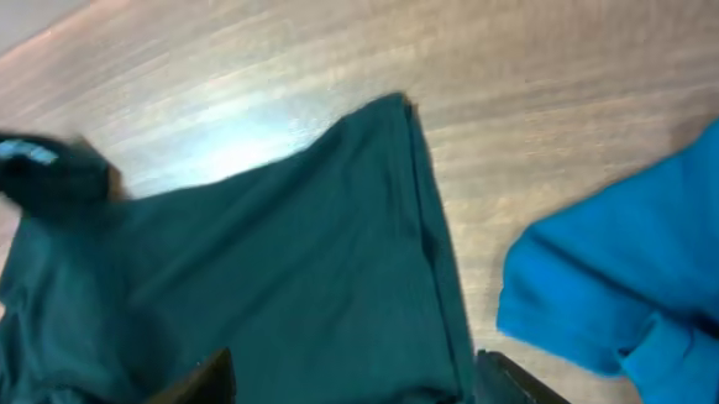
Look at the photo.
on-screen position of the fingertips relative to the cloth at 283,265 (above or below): Below.
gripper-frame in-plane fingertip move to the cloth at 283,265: 7.0 centimeters left, then 10.5 centimeters down.
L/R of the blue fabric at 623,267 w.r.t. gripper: Right.
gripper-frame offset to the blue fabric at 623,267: 15.3 centimeters right, then 5.1 centimeters down, then 13.1 centimeters forward.
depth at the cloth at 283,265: 34.3 centimeters.
